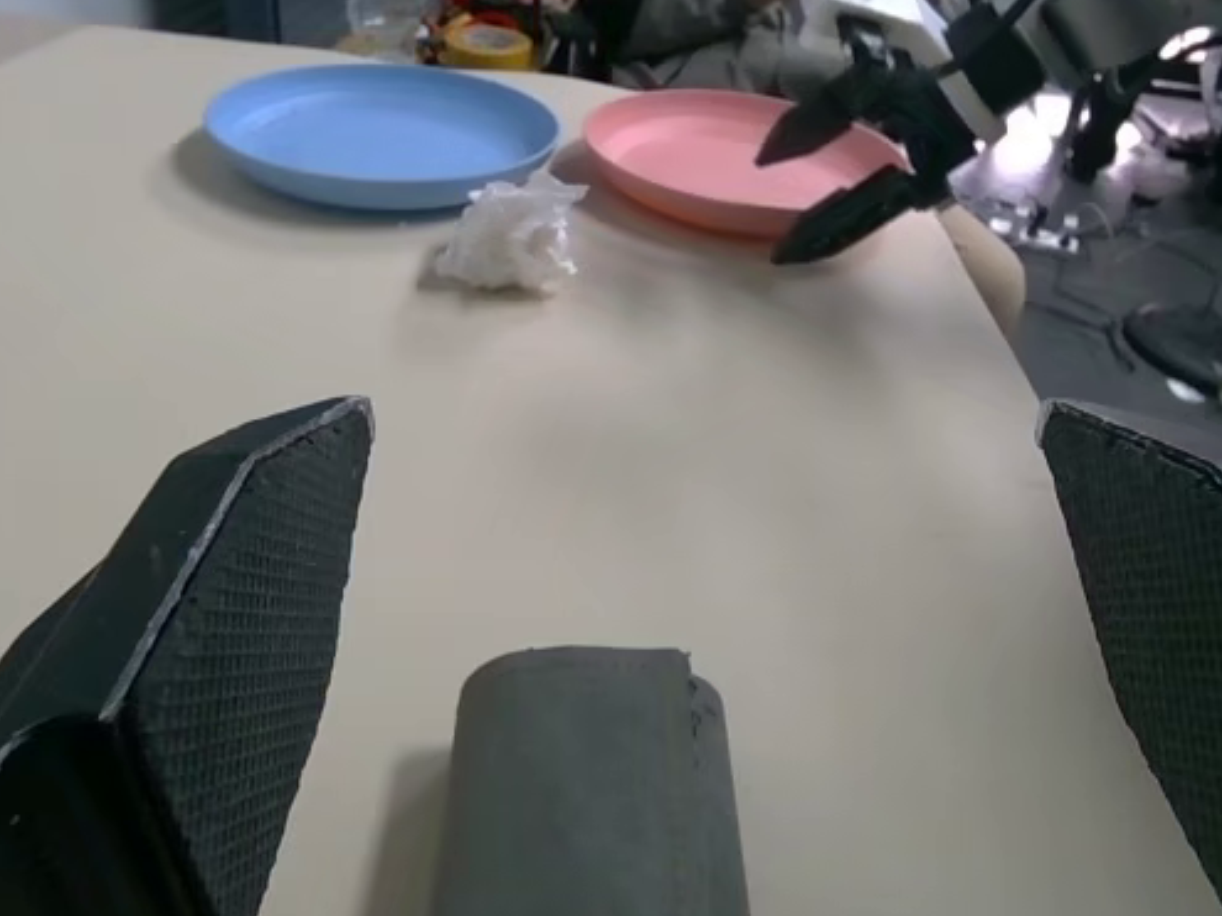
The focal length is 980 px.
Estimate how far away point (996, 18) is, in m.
0.406
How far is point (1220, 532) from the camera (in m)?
0.073
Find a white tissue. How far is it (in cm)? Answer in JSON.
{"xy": [509, 240], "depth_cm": 41.5}
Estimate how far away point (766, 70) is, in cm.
129.5
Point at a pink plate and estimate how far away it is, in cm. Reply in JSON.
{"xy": [675, 149], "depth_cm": 60.1}
